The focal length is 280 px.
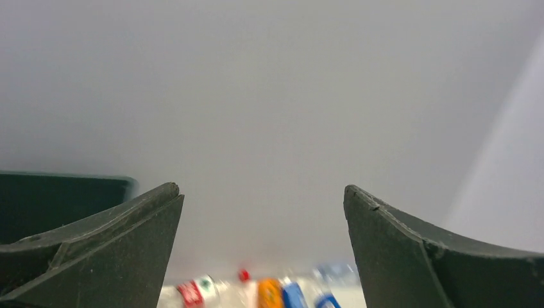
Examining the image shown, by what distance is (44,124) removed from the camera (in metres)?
0.473

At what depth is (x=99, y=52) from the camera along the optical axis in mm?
446

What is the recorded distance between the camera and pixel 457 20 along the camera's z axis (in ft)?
1.875

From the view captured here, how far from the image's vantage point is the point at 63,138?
49.1 centimetres

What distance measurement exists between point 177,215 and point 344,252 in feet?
2.515

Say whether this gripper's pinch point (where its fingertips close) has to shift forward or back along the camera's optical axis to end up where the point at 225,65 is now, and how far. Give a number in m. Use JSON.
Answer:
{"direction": "forward", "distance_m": 0.351}

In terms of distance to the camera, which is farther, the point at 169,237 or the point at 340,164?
the point at 340,164

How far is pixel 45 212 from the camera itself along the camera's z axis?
0.478m

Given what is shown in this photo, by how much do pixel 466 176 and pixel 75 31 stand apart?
0.984 meters

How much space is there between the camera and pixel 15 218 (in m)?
0.469

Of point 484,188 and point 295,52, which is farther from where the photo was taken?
point 484,188

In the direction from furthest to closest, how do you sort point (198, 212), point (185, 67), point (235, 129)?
point (198, 212)
point (235, 129)
point (185, 67)

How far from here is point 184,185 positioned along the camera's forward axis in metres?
0.592

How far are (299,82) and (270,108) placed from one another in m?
0.077

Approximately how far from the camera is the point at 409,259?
0.253 feet

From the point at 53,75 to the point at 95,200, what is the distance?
219mm

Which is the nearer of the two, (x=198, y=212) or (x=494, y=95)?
(x=198, y=212)

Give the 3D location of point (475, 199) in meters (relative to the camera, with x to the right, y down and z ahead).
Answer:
(0.590, 0.122, 0.789)

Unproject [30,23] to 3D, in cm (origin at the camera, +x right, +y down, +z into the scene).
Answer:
(-35.8, -20.0, 40.9)

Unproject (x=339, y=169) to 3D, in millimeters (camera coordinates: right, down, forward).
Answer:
(168, 30, 676)

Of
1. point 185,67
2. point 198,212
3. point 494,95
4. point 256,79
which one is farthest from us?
point 494,95

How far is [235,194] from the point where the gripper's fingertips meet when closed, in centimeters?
49.3

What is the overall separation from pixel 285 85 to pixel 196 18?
0.647 ft

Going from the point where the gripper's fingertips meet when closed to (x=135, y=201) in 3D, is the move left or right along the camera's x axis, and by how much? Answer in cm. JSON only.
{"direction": "left", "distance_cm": 4.9}

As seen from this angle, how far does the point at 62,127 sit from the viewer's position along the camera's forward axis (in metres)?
0.483

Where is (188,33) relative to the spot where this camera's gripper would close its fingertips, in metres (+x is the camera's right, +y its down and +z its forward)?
(-0.131, -0.224, 0.313)

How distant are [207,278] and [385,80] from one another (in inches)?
24.55
